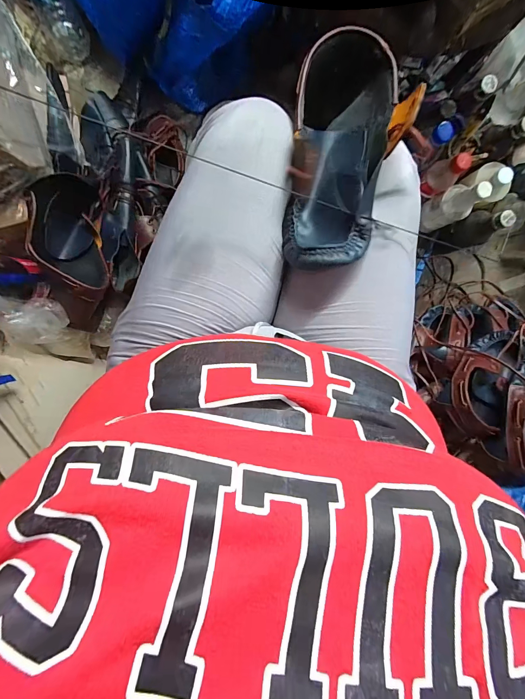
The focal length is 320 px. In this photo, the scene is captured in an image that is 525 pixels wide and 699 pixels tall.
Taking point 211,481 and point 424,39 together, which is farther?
point 424,39

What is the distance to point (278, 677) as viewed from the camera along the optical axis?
112mm

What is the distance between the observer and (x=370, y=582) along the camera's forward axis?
12.5 cm

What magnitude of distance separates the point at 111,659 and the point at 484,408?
25.35 inches

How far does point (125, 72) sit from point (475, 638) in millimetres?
911

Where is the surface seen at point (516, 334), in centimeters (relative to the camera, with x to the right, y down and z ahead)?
(47.0, -2.9, 58.3)

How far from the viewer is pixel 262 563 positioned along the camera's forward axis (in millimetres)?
120

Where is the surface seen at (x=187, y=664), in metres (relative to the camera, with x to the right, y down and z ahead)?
(-0.025, 0.107, 0.107)

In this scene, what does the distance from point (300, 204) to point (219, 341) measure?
0.581 feet

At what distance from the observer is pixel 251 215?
0.300 m

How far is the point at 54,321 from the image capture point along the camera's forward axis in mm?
527

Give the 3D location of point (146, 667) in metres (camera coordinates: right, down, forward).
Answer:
(-0.038, 0.104, 0.103)

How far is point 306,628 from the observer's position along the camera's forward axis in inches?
4.69

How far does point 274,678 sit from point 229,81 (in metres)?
0.889

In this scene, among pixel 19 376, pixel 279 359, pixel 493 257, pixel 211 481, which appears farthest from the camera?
pixel 493 257

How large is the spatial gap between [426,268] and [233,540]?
801mm

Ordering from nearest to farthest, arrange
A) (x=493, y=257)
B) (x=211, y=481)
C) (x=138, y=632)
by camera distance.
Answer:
(x=138, y=632), (x=211, y=481), (x=493, y=257)

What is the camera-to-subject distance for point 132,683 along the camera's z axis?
0.330ft

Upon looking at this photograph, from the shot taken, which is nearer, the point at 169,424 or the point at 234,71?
the point at 169,424

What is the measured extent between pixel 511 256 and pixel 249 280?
31.11 inches

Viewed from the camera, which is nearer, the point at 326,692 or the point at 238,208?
the point at 326,692

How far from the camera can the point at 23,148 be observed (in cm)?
45.6

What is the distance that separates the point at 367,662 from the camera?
11.6 centimetres
